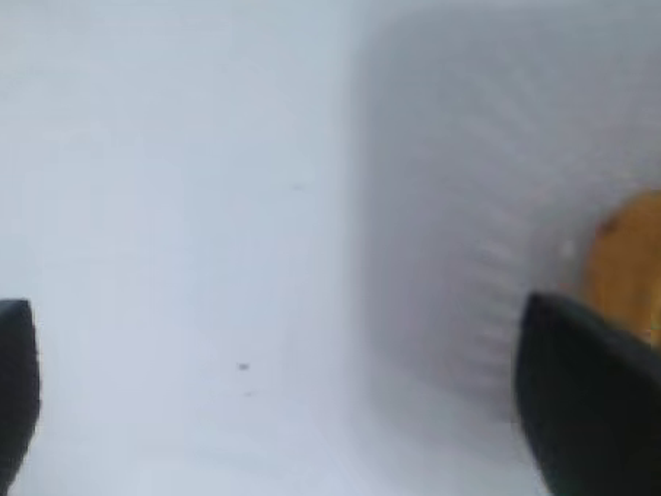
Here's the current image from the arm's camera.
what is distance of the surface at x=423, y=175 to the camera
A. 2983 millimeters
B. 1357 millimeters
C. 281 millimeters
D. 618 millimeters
C
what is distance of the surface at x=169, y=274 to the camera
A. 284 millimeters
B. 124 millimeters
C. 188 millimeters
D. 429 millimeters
A
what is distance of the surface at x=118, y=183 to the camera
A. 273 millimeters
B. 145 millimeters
A
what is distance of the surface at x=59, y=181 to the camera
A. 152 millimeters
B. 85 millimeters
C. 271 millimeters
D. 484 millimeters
C
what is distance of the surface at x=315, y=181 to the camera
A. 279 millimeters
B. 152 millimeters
A
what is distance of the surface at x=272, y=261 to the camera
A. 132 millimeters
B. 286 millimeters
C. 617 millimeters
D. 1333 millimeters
B
